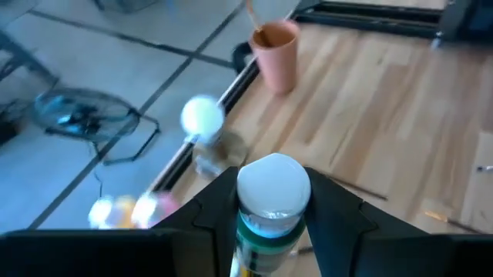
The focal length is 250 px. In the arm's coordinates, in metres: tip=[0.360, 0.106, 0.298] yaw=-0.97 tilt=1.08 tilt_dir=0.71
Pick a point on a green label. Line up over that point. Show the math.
Green label: at (271, 241)
Going straight down, the gripper lands at: (271, 183)
Error right in the picture ≈ -0.001 m
Error up in the picture ≈ -0.025 m
Picture right, in the arm's axes = (cos(yaw), sin(yaw)) = (cos(-0.97), sin(-0.97)) = (0.565, -0.825)
Picture up, in the arm's axes = (-sin(yaw), cos(yaw)) = (0.825, 0.565)
Move = error right · picture right + error up · picture up = -0.001 · (0.565, -0.825) + (-0.025) · (0.825, 0.565) = (-0.021, -0.013) m
Target = tip + move = (0.360, 0.106) + (-0.021, -0.013) = (0.339, 0.093) m
Length of the move = √((-0.021)² + (-0.013)²) = 0.025 m
Already lined up (within 0.02 m)? 0.025 ≥ 0.02, so no
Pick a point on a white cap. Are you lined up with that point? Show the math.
White cap: at (266, 226)
Going straight down, the gripper lands at: (271, 183)
Error right in the picture ≈ -0.002 m
Error up in the picture ≈ -0.023 m
Picture right, in the arm's axes = (cos(yaw), sin(yaw)) = (cos(-0.97), sin(-0.97)) = (0.565, -0.825)
Picture up, in the arm's axes = (-sin(yaw), cos(yaw)) = (0.825, 0.565)
Move = error right · picture right + error up · picture up = -0.002 · (0.565, -0.825) + (-0.023) · (0.825, 0.565) = (-0.020, -0.011) m
Target = tip + move = (0.360, 0.106) + (-0.020, -0.011) = (0.340, 0.095) m
Length of the move = √((-0.020)² + (-0.011)²) = 0.023 m
Lined up (within 0.02 m)? 0.023 ≥ 0.02, so no
